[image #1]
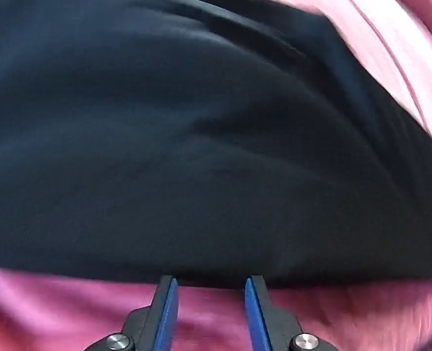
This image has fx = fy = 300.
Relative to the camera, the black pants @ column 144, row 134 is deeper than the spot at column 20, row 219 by 3.5 cm.
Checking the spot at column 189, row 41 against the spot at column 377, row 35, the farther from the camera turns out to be the spot at column 377, row 35.
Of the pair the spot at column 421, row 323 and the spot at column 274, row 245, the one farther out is the spot at column 421, row 323.
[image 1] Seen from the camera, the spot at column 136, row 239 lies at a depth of 12.8 cm.
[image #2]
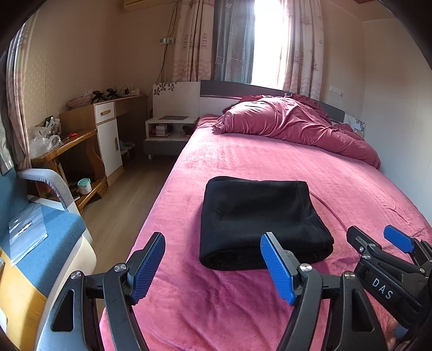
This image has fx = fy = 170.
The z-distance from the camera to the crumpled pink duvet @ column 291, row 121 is 108.2 cm.
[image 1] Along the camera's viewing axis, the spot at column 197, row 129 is 15.7 cm out.
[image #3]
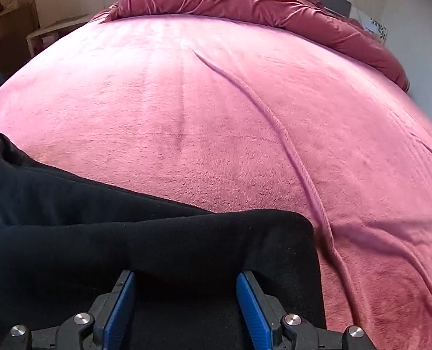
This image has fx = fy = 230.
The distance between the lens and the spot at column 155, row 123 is 21.0 cm.
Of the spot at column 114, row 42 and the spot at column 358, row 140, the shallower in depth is the spot at column 358, row 140.
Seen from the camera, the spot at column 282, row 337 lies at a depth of 6.4 cm.
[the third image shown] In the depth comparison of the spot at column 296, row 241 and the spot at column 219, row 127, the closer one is the spot at column 296, row 241.
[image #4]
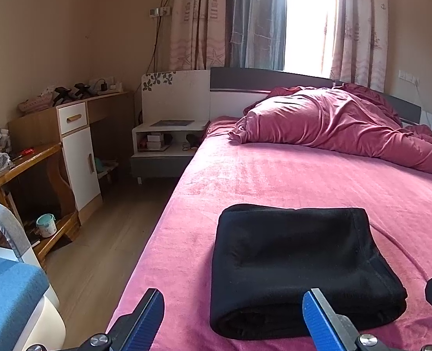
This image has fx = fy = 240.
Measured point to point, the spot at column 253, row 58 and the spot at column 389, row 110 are 122.5 cm apart.
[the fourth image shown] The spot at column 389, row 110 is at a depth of 163.4 cm.
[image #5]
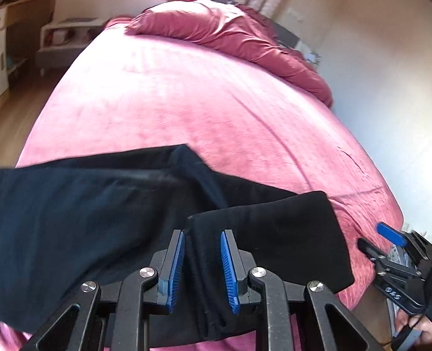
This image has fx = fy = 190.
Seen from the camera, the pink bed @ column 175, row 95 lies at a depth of 43.1 cm.
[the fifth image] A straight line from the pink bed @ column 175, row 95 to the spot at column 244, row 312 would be 45.6 cm long.
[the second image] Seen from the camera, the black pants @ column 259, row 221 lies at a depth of 33.0 cm.
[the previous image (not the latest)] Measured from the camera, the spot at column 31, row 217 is 113.0 cm away.
